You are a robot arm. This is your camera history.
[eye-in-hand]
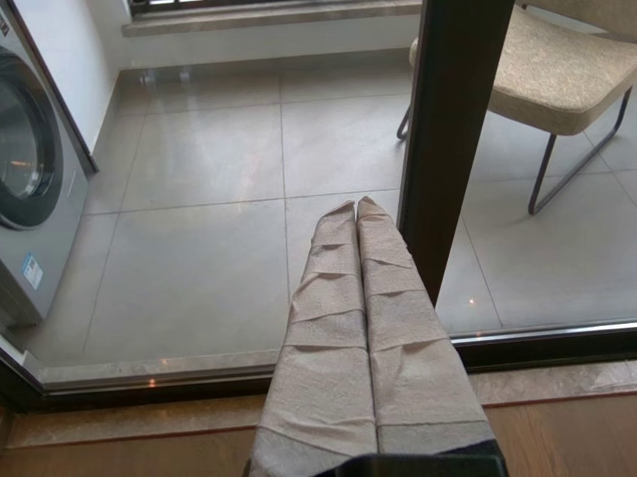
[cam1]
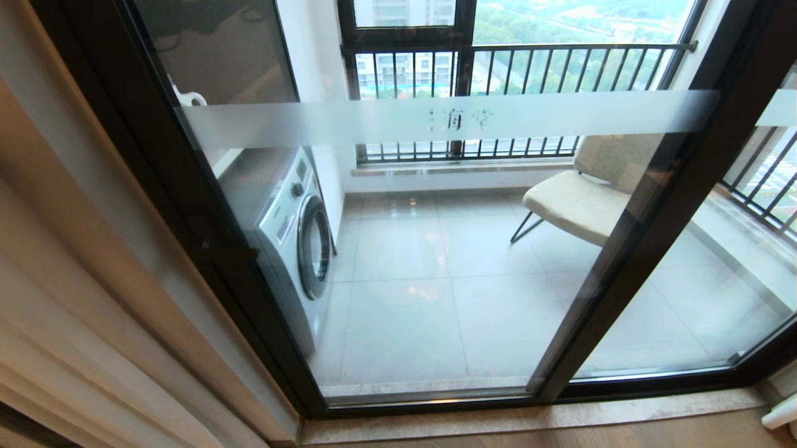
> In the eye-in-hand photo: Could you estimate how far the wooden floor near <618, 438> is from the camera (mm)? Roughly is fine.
Approximately 1018 millimeters.
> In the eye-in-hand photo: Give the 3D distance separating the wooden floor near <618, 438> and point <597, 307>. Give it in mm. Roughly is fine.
Best guess: 300 millimeters.
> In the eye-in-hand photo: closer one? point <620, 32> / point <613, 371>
That would be point <613, 371>.
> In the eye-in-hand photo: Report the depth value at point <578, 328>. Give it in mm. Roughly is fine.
That's 1090 millimeters.
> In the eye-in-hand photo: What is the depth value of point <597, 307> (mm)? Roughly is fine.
Roughly 1169 millimeters.
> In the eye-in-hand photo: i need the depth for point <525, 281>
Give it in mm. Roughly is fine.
Somewhere near 1227 millimeters.
